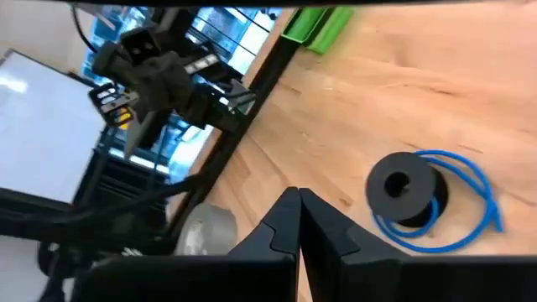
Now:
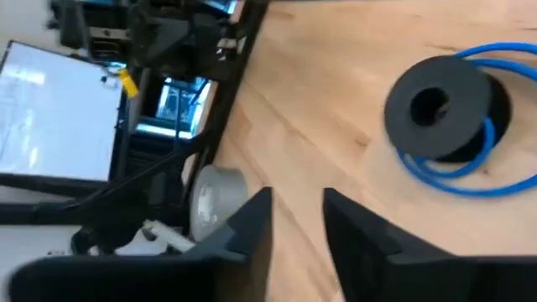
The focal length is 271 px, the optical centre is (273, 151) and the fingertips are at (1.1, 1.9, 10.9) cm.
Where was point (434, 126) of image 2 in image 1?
[400, 198]
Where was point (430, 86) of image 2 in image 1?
[399, 171]
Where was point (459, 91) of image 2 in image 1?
[417, 177]
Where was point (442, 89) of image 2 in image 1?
[407, 174]
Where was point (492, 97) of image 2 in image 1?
[437, 184]
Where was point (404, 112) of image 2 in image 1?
[380, 185]
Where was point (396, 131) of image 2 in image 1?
[373, 197]
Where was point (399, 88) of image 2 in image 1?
[379, 168]
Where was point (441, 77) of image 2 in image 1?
[406, 166]
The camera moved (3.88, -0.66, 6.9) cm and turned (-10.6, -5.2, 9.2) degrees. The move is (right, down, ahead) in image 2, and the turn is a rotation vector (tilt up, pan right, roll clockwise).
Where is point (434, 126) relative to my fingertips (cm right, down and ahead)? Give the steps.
Same point in image 1: (400, 198)
Lens distortion: small
Without the rotation = (400, 198) rotated by (10.6, 5.2, -9.2) degrees = (432, 125)
Disparity in x = 432 − 434 = -2 px, too small to triangulate
Depth by eye ≈ 17.3 cm
Right of the camera = (x − centre x) × depth ÷ focal length = (434 − 273) × 17.3 ÷ 271 = 10.3 cm
Down from the camera = (y − centre y) × depth ÷ focal length = (126 − 151) × 17.3 ÷ 271 = -1.6 cm
Offset = (right, down, depth) − fingertips = (10.3, -1.6, 17.3) − (1.1, 1.9, 10.9) = (9.2, -3.5, 6.4) cm
Between the fingers? no
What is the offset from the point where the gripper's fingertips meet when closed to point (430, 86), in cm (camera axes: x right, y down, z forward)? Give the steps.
Same point in image 1: (399, 171)
Lens distortion: small
Without the rotation = (399, 171) rotated by (10.6, 5.2, -9.2) degrees = (429, 97)
Disparity in y = 97 − 86 = 11 px
Pixels from centre = 97 − 151 = -54 px
Depth = (focal length × move down − pixels from centre × move ahead) ÷ disparity = (271 × (-0.66) − (-54) × 6.9) ÷ 11 = (-178.86 − (-372.6)) ÷ 11 = 193.74 ÷ 11 = 17.6 cm
Right of the camera = (x − centre x) × depth ÷ focal length = (430 − 273) × 17.6 ÷ 271 = 10.2 cm
Down from the camera = (y − centre y) × depth ÷ focal length = (86 − 151) × 17.6 ÷ 271 = -4.2 cm
Offset = (right, down, depth) − fingertips = (10.2, -4.2, 17.6) − (1.1, 1.9, 10.9) = (9.1, -6.1, 6.7) cm
Between the fingers? no
